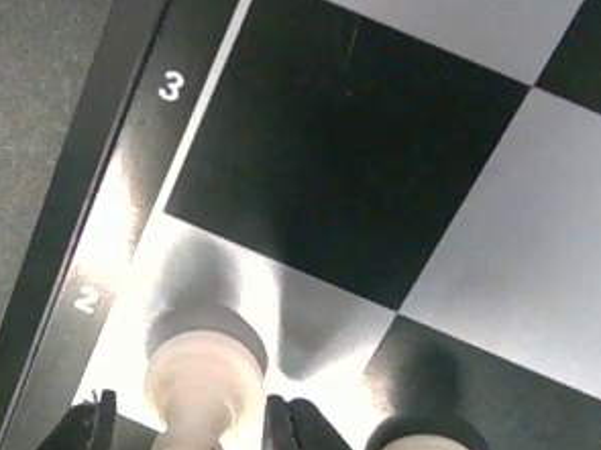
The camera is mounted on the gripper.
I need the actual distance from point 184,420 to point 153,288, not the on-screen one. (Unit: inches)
around 0.7 inches
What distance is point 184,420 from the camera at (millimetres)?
around 97 millimetres
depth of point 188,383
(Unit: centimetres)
around 10.0 centimetres
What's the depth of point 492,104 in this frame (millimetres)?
around 91 millimetres
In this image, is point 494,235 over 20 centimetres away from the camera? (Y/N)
N
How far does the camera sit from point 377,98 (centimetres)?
around 9.1 centimetres
